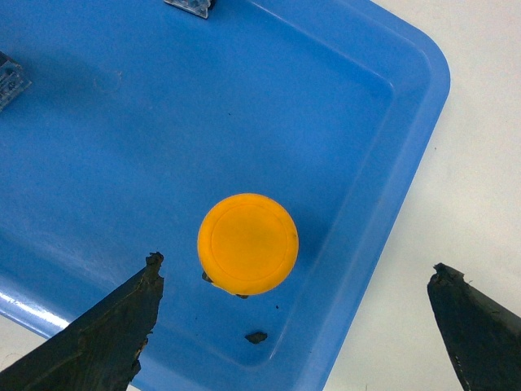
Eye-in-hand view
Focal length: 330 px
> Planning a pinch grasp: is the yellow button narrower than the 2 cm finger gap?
No.
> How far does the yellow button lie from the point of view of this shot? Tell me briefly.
I'd estimate 12.0 cm.
